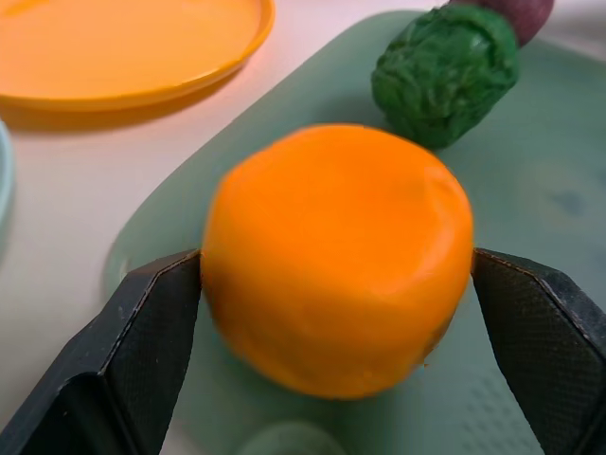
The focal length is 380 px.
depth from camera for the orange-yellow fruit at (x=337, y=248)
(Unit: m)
About 0.074 meters from the camera.

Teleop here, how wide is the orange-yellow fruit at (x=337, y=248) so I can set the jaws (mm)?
59 millimeters or so.

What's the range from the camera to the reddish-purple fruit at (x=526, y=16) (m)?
It's about 0.202 meters away.

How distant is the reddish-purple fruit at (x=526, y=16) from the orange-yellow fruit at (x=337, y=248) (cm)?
My estimate is 21.0 centimeters.

